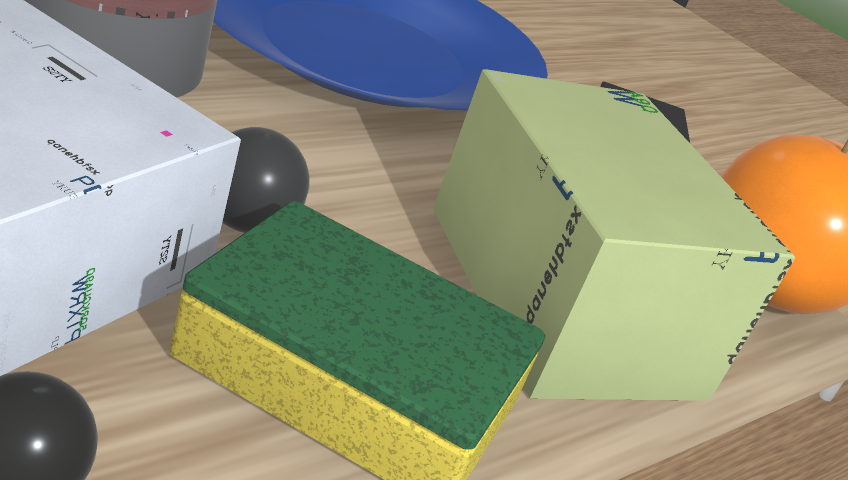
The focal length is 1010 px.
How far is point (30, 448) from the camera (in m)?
0.23
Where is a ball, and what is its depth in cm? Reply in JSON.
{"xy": [264, 177], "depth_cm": 36.0}
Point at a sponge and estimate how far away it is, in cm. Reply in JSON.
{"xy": [355, 345], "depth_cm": 29.6}
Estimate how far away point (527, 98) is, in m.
0.39
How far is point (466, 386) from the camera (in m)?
0.30
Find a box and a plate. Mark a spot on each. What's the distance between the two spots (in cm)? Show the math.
Box: pixel (605, 240), depth ≈ 31.6 cm
Plate: pixel (385, 46), depth ≈ 56.5 cm
Gap across the image ≈ 13.3 cm
Depth gap = 56.5 - 31.6 = 24.9 cm
Total distance = sqrt(gap across the image^2 + depth gap^2) = sqrt(13.3^2 + 24.9^2) = 28.2 cm
